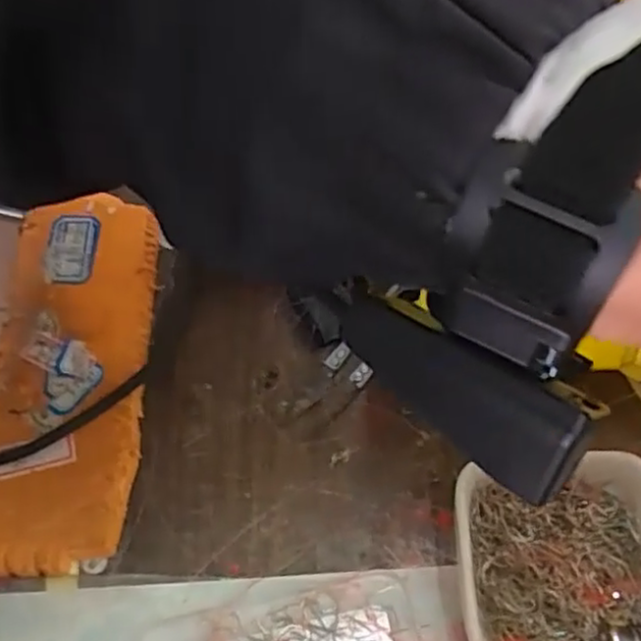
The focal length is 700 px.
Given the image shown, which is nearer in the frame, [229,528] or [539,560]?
[539,560]

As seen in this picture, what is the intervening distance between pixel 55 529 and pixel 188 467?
5.7 centimetres

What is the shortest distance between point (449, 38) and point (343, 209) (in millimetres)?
40

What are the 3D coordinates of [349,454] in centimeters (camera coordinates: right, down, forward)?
(1.3, 5.9, 30.6)

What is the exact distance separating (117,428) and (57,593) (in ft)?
0.229

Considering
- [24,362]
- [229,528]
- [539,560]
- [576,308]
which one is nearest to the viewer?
[576,308]

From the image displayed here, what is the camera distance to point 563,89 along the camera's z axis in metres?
0.134

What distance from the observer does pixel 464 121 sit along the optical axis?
0.457ft

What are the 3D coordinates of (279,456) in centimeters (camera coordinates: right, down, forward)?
(-1.8, 6.1, 30.8)

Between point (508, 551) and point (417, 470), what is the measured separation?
54 millimetres

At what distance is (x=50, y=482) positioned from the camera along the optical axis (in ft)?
0.967

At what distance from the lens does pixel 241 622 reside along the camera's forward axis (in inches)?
10.57

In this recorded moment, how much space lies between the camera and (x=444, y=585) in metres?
0.274

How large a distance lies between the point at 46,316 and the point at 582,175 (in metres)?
0.269

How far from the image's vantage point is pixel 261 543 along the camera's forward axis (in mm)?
289

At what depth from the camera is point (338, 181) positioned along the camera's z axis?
15.5 cm

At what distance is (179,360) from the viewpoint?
334mm

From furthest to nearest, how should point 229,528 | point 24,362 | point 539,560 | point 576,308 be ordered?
1. point 24,362
2. point 229,528
3. point 539,560
4. point 576,308

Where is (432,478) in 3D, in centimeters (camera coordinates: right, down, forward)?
(4.9, 6.9, 30.0)

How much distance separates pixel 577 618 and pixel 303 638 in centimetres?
10.5

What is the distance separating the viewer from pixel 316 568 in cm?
28.3

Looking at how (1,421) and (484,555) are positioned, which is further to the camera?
(1,421)

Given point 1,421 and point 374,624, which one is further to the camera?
point 1,421
